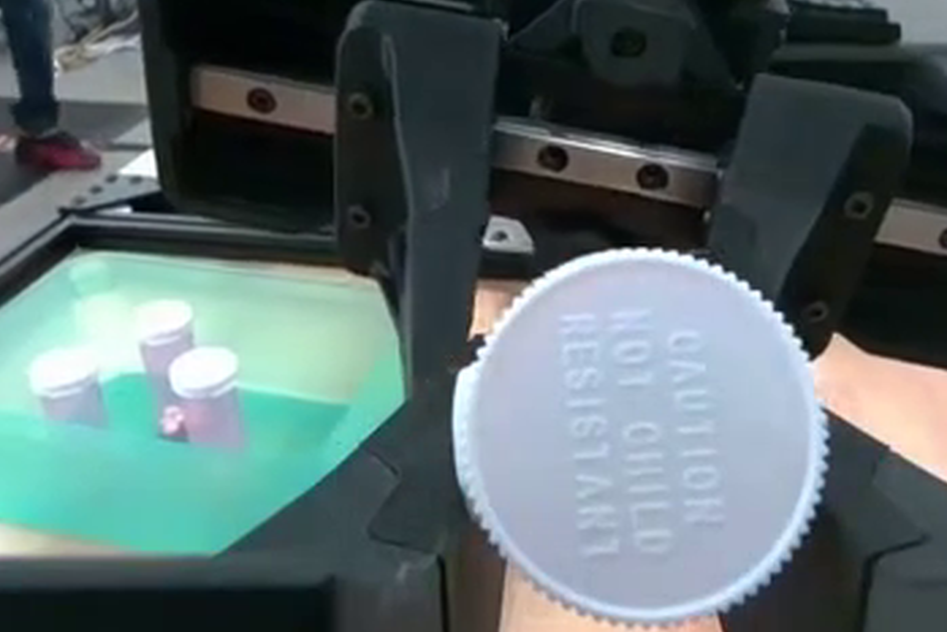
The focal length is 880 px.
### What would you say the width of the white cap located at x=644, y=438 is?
~2.6 centimetres

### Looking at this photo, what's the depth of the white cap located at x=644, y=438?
~6.1 centimetres

